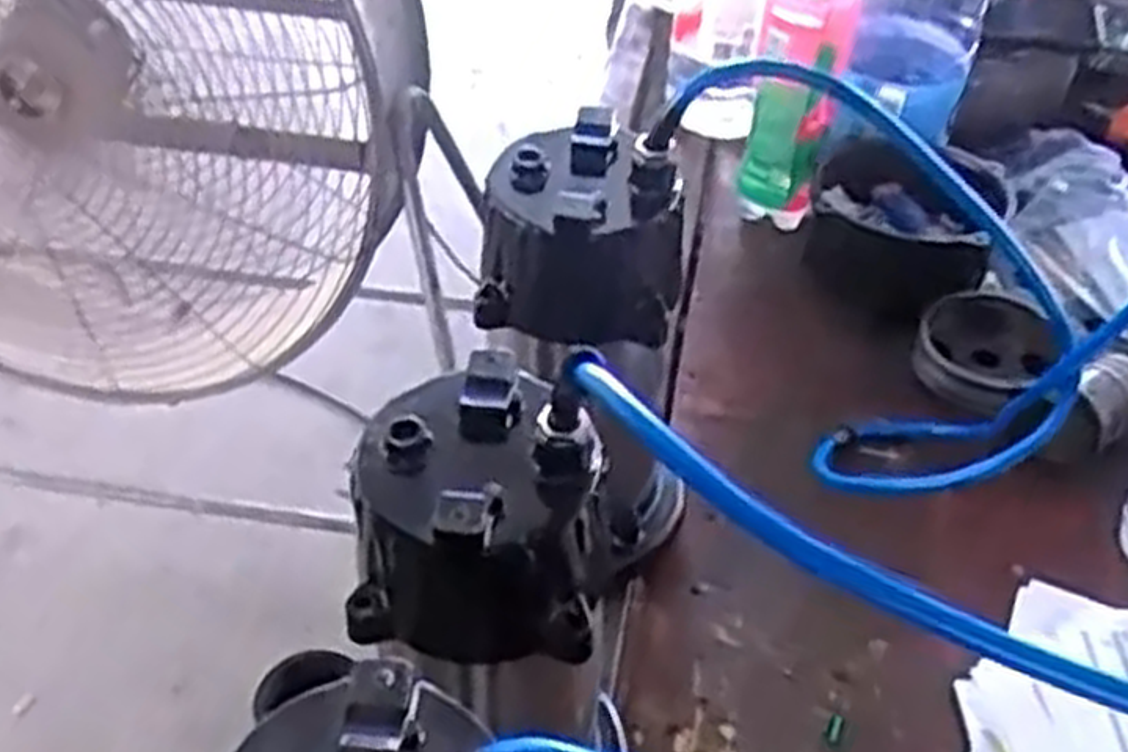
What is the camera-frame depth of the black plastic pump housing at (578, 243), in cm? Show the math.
Edges: (585, 107), (584, 346)
Actual size across the view ≈ 10.7 cm
Size in pixels = √((585 − 584)² + (346 − 107)²) = 239 px
Focal length ≈ 1230 px
Depth = focal length × actual size ÷ size in pixels = 1230 × 10.7 ÷ 239 = 55.1 cm
